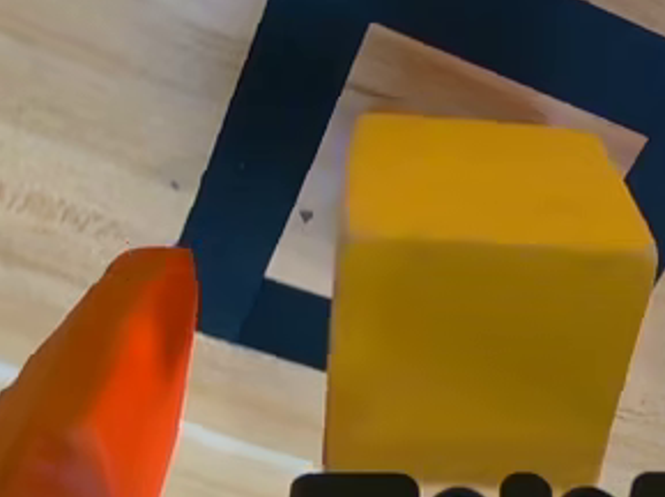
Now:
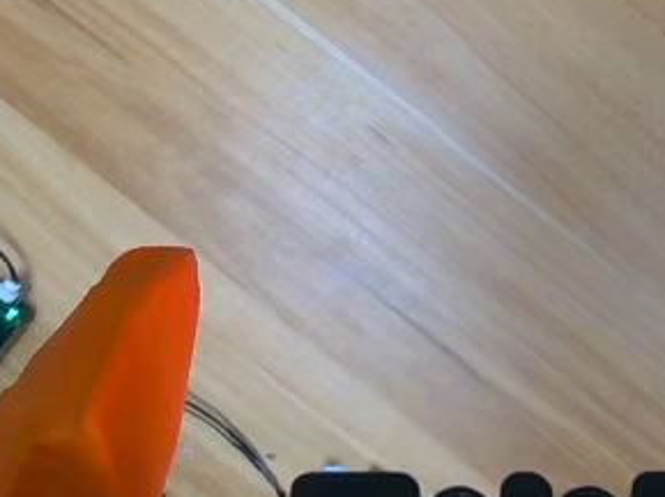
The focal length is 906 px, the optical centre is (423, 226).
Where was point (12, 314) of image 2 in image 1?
out of view
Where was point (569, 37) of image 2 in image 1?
out of view
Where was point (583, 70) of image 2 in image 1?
out of view
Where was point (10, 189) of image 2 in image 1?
out of view
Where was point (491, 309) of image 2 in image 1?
out of view
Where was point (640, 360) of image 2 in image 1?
out of view
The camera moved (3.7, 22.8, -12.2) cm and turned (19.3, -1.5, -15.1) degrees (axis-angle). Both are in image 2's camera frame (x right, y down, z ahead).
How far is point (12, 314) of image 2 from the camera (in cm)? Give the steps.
Same point in image 1: out of view, so can't triangulate
Depth by eye: about 33.3 cm
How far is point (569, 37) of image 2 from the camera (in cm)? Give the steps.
Same point in image 1: out of view, so can't triangulate
Depth by eye: about 31.3 cm
